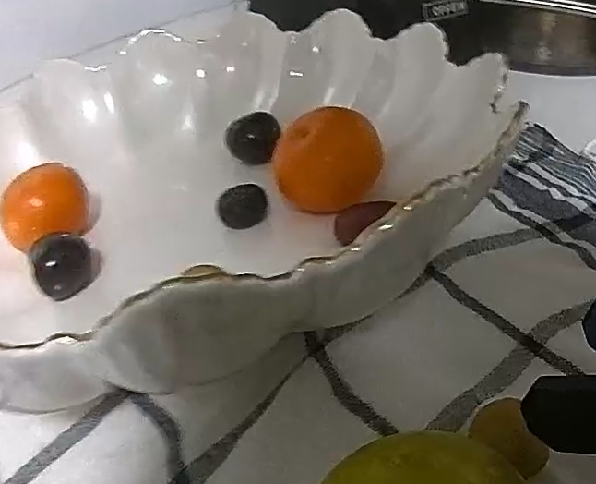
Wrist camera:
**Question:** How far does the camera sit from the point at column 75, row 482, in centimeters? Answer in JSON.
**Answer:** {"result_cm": 15.6}

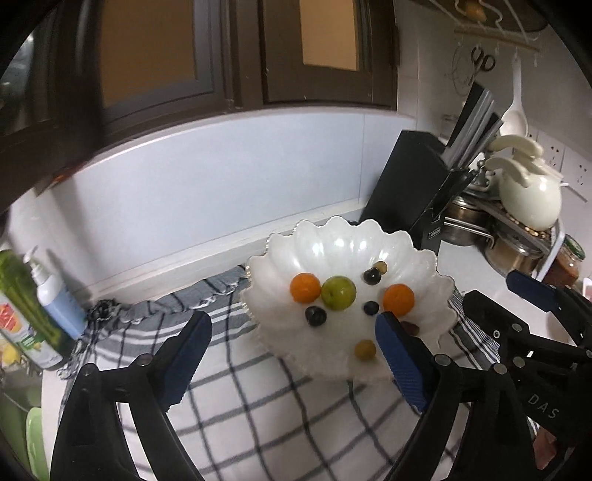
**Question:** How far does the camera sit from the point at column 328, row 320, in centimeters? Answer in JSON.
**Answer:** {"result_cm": 29.8}

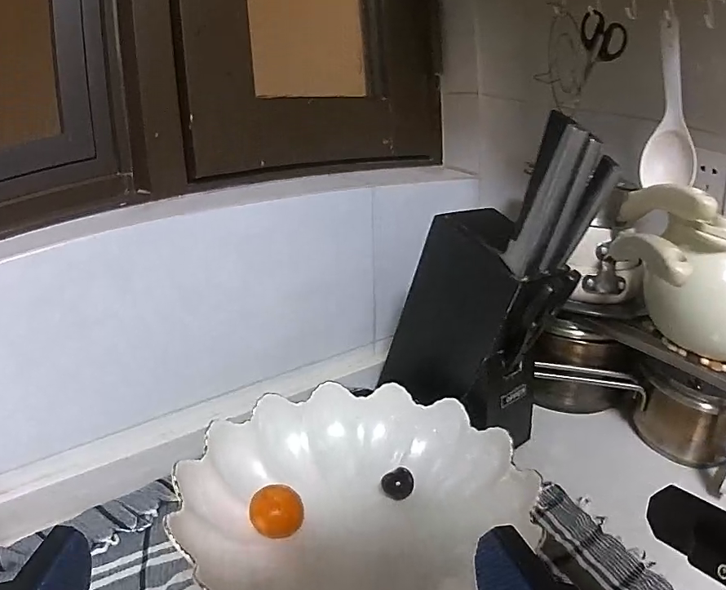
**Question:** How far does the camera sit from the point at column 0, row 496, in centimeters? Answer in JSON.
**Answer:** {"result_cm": 33.5}

